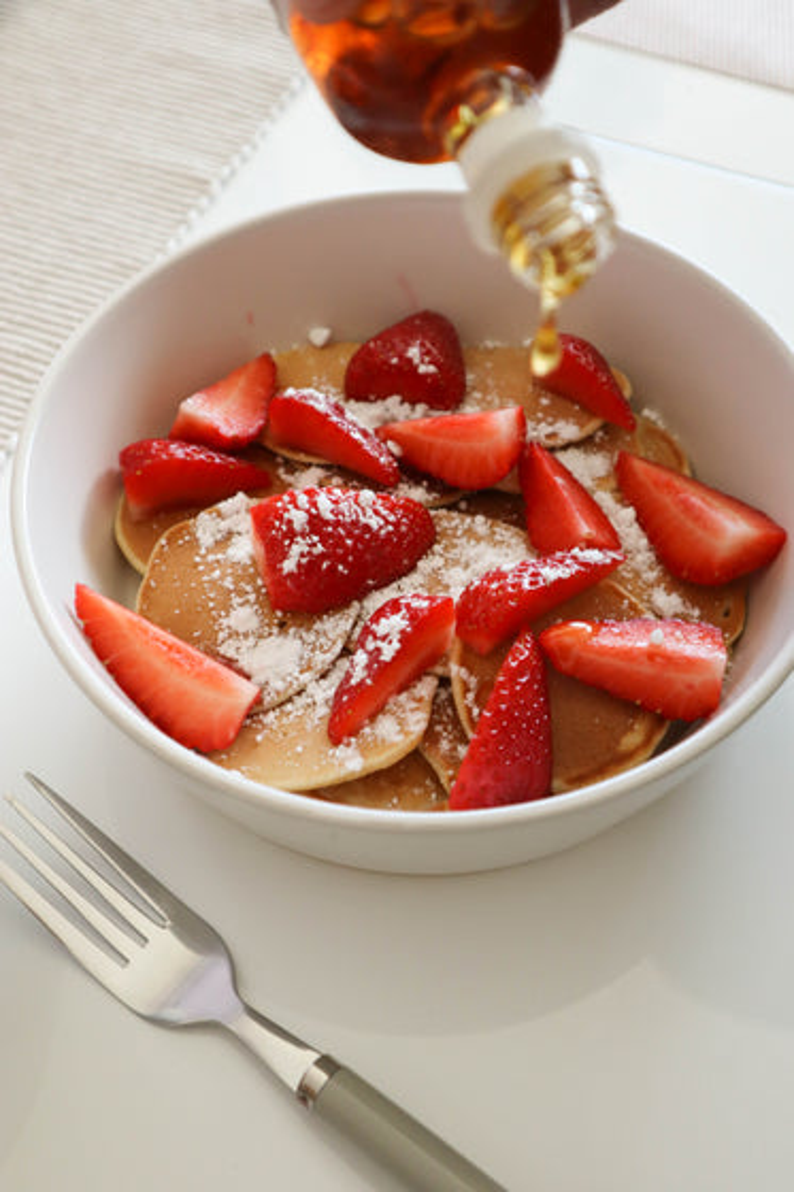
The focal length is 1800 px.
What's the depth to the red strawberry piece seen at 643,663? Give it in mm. It's 393mm away.
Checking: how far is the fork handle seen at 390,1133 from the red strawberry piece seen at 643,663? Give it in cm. I'd say 11cm.
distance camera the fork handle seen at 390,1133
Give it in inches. Looks like 14in.
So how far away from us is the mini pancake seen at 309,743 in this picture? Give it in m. Its depth is about 0.40m.
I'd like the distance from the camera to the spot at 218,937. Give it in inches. Approximately 15in.
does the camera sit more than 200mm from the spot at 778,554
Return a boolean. True
